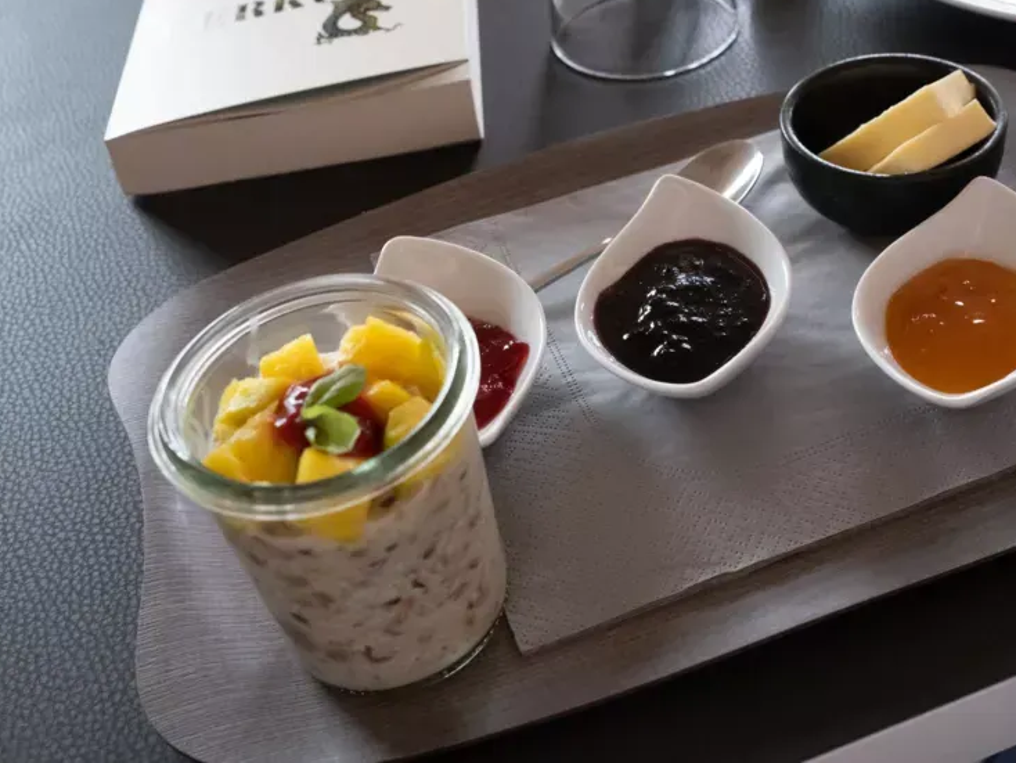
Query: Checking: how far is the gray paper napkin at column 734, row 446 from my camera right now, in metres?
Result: ~0.536 m
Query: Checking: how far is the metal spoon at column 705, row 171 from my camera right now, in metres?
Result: ~0.628 m
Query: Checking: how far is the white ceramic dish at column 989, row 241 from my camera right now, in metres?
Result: ~0.571 m
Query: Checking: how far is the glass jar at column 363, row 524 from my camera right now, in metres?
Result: ~0.450 m
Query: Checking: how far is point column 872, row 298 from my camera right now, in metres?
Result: ~0.556 m
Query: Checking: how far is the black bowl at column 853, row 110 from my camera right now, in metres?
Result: ~0.618 m
